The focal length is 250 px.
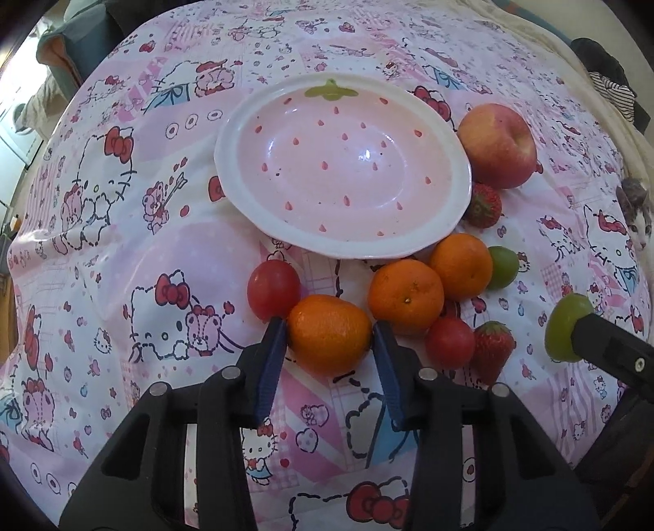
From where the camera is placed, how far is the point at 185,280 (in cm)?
13.3

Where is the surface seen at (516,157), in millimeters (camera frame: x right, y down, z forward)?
(153, -86, 150)

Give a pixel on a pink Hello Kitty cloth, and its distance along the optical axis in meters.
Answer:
(123, 245), 0.139 meters

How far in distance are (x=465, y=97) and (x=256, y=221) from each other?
11.17 inches

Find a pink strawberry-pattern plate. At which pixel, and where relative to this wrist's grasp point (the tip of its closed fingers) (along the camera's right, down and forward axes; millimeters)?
(458,163), offset (107, -115, 45)

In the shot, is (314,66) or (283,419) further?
(314,66)

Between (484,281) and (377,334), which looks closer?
(377,334)

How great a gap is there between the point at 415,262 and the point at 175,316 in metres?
0.140

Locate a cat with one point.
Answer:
(638,217)

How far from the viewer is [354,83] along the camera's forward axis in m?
0.203

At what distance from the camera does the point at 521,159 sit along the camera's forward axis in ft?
0.495

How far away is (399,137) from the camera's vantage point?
20.5 cm

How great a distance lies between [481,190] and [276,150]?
0.165m

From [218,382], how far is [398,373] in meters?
0.061

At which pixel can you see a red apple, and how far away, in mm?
(497, 145), 151 mm

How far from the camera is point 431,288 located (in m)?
0.124

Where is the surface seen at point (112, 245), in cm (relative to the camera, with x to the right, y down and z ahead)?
(-16.0, -1.3, 13.5)

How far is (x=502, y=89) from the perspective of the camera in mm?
240

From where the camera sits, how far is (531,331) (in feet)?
0.445

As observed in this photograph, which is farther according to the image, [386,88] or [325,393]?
[386,88]

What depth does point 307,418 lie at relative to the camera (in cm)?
10.8

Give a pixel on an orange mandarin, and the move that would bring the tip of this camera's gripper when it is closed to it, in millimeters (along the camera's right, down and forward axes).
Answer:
(329, 333), offset (1, -4, -25)
